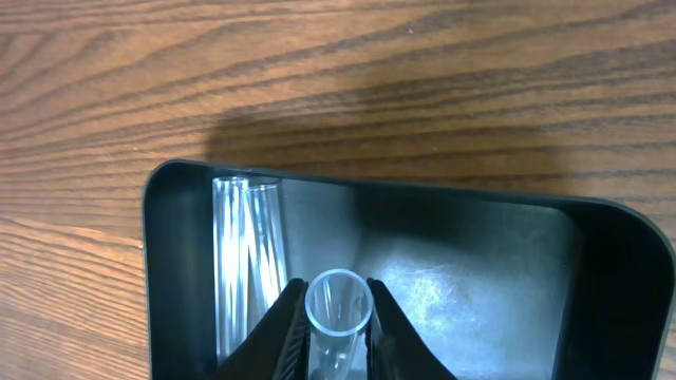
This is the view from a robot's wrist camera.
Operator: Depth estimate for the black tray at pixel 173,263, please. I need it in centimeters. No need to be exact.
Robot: Roughly 16 cm
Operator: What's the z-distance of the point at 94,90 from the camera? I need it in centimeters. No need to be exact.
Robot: Roughly 21 cm
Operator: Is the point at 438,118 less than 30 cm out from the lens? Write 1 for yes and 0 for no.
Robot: 1
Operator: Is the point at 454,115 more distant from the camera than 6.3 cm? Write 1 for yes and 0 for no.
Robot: 1
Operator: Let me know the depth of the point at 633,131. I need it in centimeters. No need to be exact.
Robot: Roughly 13 cm
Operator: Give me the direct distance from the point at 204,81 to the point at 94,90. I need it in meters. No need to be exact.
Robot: Roughly 0.08 m
